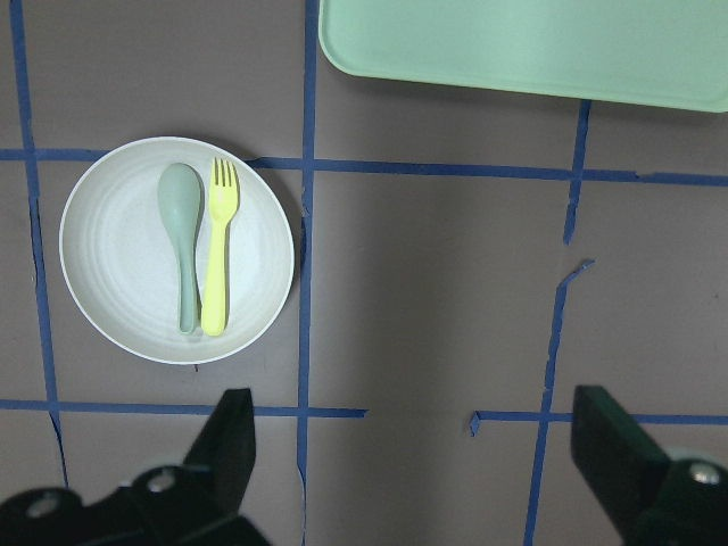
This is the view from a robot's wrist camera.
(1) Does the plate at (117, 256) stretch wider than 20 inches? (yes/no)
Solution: No.
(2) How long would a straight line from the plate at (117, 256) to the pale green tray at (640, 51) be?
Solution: ~19.0 inches.
